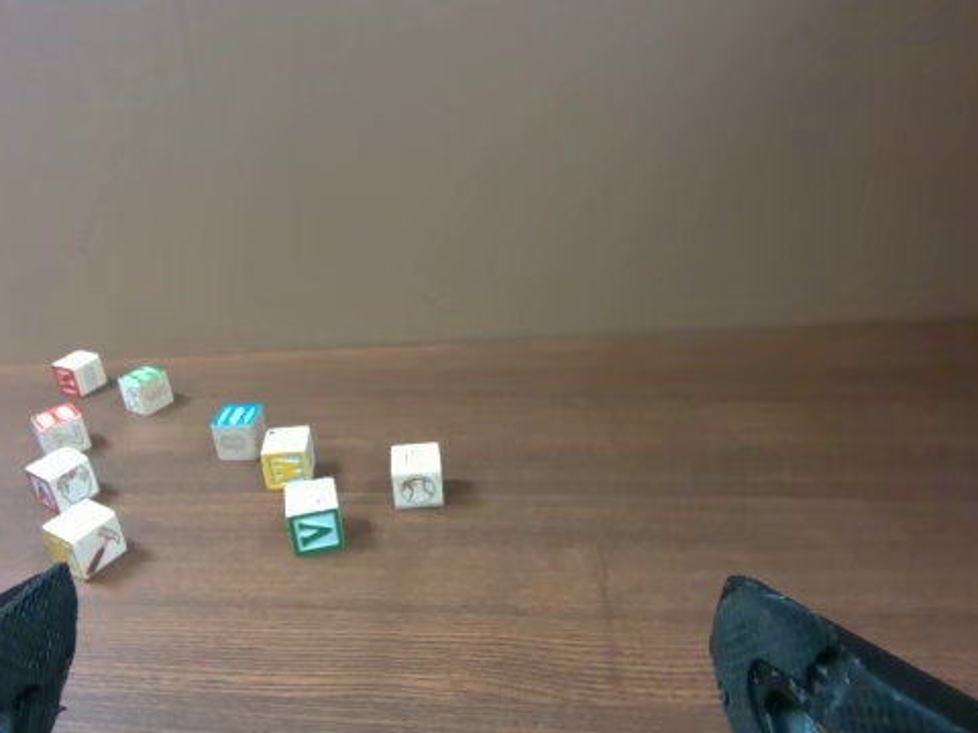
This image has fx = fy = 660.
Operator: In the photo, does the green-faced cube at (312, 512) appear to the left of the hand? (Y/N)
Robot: Y
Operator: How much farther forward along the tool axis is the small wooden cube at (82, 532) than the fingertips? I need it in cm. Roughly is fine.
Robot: about 22 cm
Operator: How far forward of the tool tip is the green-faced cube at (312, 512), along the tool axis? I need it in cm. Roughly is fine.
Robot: about 23 cm
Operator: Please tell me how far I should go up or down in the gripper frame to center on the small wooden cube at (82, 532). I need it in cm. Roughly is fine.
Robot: down by 17 cm
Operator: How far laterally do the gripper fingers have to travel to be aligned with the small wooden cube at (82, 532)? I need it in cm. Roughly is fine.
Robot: left by 18 cm
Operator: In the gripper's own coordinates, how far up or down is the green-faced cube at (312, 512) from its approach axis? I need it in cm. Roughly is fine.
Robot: down by 16 cm
